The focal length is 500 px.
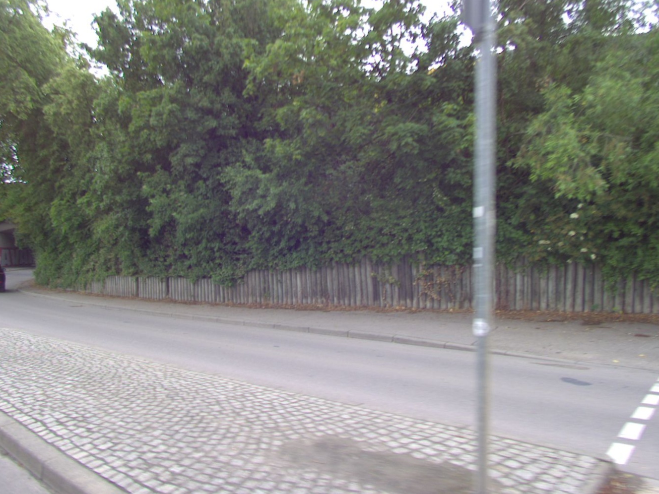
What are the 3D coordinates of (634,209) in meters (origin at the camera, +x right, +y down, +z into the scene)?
(5.78, -0.69, 9.97)

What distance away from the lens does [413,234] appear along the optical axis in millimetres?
11931

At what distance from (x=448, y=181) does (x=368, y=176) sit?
565cm

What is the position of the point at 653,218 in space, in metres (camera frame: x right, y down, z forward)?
(6.32, -0.53, 10.29)

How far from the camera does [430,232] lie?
38.0 feet

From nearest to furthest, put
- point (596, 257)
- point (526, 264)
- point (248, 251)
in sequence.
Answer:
point (596, 257), point (526, 264), point (248, 251)

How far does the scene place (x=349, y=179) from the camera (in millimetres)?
16396

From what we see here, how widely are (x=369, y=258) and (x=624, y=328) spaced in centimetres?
553

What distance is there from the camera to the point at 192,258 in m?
16.3

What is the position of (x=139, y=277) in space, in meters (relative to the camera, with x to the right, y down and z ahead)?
(-7.05, 1.09, 17.77)

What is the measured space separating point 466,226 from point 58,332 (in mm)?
9126

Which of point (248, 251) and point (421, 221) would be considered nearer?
point (421, 221)

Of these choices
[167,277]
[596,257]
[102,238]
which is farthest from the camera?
[102,238]

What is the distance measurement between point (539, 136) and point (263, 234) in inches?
286

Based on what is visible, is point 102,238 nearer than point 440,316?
No

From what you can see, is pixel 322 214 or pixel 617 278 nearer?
pixel 617 278

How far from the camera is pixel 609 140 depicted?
32.5ft

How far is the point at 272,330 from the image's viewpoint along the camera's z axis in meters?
10.6

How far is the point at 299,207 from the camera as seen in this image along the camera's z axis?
481 inches

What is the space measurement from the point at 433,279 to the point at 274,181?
14.9 ft

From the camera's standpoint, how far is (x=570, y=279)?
36.3ft

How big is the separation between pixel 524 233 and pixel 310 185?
5.16 meters

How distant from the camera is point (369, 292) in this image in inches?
502
